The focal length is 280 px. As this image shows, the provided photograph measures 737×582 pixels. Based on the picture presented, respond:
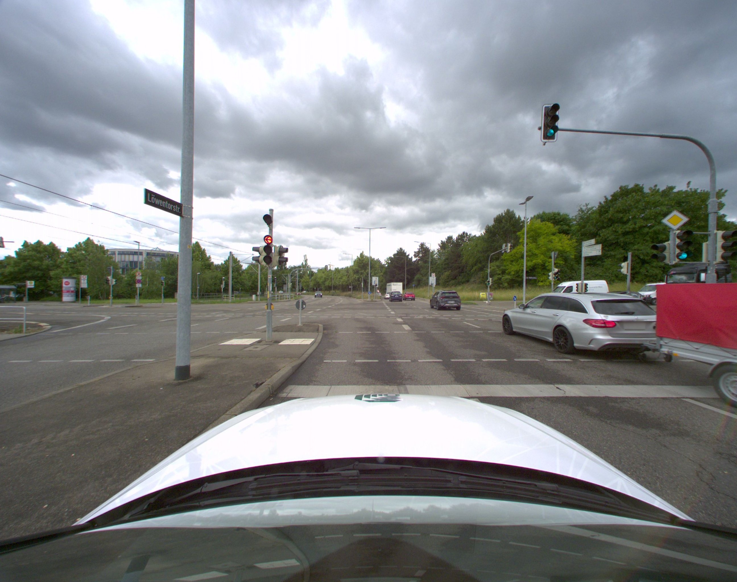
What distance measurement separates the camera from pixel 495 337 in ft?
29.0

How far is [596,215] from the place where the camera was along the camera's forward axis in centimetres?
4651

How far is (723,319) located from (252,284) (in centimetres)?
8410

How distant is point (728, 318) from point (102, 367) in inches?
413

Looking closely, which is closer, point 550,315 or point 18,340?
point 550,315

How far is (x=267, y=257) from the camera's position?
312 inches

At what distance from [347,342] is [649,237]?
53282 mm

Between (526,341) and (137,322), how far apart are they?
18101 millimetres

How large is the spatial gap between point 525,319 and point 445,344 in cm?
263

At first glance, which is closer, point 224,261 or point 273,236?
point 273,236

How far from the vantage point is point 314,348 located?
726 centimetres

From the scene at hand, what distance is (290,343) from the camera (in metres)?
7.78

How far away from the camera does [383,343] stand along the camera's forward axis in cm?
807

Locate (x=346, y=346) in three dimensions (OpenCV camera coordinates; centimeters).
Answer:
(-74, 154, 752)

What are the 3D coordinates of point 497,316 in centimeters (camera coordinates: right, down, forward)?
(733, 156, 1632)

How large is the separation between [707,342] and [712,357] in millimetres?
221

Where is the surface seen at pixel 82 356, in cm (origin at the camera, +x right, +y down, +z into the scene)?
(-713, 161, 675)

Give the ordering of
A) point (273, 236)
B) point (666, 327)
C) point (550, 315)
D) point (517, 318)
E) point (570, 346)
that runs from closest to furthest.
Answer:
1. point (666, 327)
2. point (570, 346)
3. point (550, 315)
4. point (273, 236)
5. point (517, 318)

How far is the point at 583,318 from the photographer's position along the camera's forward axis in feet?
19.9

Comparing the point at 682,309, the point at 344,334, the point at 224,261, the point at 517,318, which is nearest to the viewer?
the point at 682,309

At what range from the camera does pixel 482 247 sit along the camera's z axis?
178 feet

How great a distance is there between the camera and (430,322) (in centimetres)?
1297

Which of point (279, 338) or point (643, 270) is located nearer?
point (279, 338)
